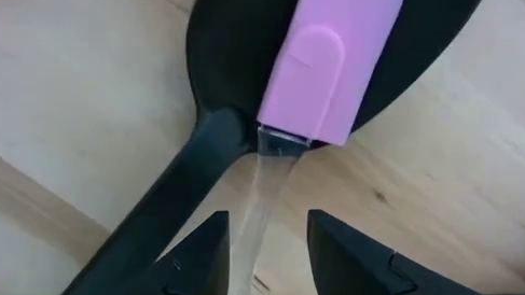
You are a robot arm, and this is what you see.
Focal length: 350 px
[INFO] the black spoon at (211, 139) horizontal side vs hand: left
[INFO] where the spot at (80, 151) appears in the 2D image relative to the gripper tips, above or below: above
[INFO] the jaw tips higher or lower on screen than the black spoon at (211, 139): lower
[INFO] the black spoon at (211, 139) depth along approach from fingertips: 1.6 cm
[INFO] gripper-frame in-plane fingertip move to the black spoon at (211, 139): left 2.1 cm, up 2.4 cm
